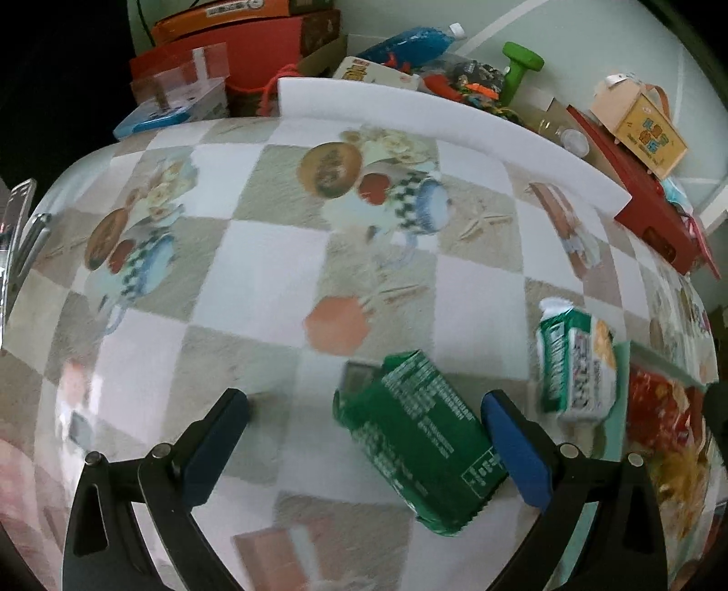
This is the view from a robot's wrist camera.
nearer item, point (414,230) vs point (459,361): point (459,361)
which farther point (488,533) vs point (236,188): point (236,188)
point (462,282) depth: 149 millimetres
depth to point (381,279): 144 millimetres
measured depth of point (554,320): 129 millimetres
